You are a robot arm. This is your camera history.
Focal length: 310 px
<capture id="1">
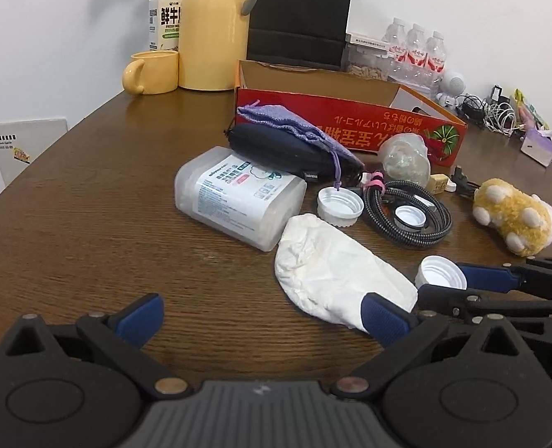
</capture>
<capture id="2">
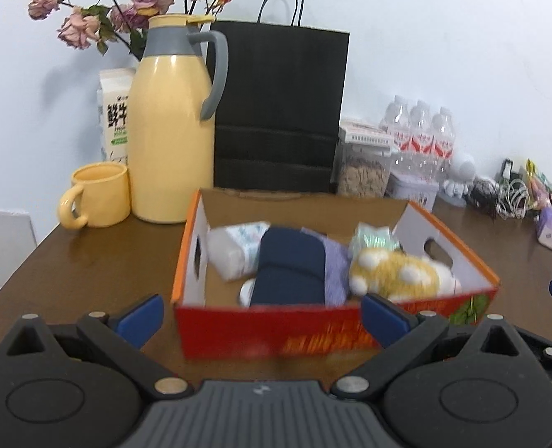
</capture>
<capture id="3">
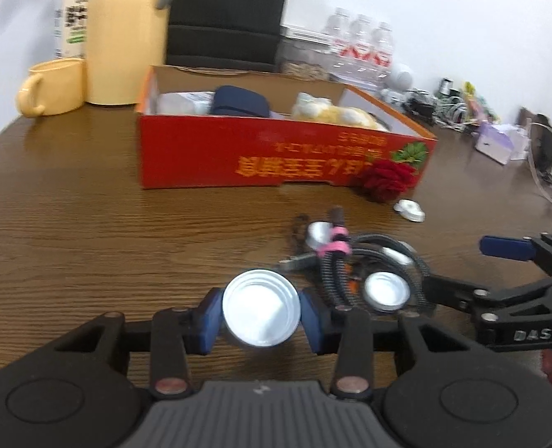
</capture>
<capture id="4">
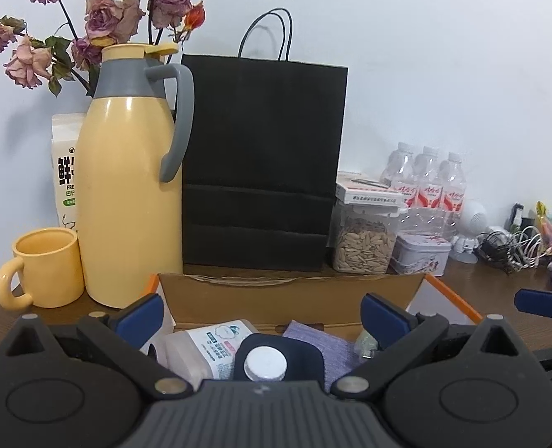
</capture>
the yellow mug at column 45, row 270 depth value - 290 mm.
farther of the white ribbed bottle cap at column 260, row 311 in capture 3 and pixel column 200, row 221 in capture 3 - Pixel column 200, row 221 in capture 3.
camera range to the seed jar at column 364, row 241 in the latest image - 488 mm.
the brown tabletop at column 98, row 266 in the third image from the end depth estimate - 341 mm.
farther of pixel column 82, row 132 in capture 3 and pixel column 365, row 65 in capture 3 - Pixel column 365, row 65 in capture 3.
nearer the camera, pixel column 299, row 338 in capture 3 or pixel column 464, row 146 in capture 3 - Pixel column 299, row 338 in capture 3.
